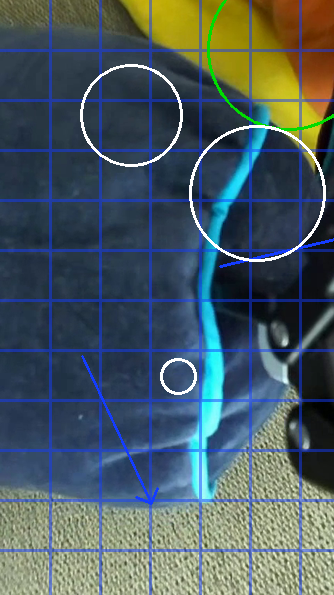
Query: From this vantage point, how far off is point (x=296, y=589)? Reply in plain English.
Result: Relative to the camera, point (x=296, y=589) sits at a depth of 28.5cm.
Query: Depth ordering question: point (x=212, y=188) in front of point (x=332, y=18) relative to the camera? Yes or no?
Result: yes
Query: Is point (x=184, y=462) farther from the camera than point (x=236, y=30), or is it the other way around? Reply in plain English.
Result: Ranking point (x=184, y=462) and point (x=236, y=30) by depth, the farther comes out as point (x=236, y=30).
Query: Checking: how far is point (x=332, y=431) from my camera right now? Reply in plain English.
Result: Measured from the camera, point (x=332, y=431) is 10.3cm away.
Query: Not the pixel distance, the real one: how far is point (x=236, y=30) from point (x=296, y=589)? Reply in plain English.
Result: The real-world distance between point (x=236, y=30) and point (x=296, y=589) is approximately 32.6cm.
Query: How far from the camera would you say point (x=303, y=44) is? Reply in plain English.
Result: Seen from the camera, point (x=303, y=44) lies at a depth of 33.5cm.
